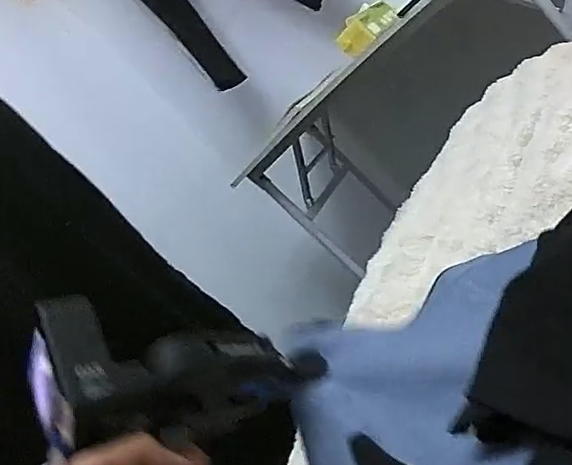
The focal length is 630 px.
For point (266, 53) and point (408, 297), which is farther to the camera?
point (266, 53)

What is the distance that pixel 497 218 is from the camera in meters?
0.610

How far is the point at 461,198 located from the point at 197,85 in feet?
5.400

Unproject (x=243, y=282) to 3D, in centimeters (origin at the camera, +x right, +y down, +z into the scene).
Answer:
(-14.4, 16.6, 215.8)

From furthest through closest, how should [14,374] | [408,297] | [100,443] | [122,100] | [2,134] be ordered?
[122,100] → [2,134] → [14,374] → [408,297] → [100,443]

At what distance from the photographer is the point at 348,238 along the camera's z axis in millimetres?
2284

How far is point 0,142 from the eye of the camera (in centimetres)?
179.4

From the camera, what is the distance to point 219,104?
87.50 inches

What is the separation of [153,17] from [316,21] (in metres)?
0.630

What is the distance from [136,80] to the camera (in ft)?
7.558

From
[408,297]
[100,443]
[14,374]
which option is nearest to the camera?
[100,443]

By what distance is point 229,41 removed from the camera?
205.1cm

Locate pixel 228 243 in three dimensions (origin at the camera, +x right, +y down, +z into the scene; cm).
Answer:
(-19.9, 3.6, 220.0)

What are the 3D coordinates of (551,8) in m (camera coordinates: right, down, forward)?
(0.525, -0.494, 1.195)

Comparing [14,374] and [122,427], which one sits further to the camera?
[14,374]

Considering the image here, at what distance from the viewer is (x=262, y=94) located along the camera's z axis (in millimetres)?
2117

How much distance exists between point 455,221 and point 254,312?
1.492 metres

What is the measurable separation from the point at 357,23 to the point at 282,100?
52.7cm

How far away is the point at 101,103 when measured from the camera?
2.195 meters

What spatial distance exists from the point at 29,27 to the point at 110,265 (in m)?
1.092

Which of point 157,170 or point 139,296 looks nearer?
point 139,296

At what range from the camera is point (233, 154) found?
7.598 ft

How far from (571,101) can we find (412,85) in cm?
122.4
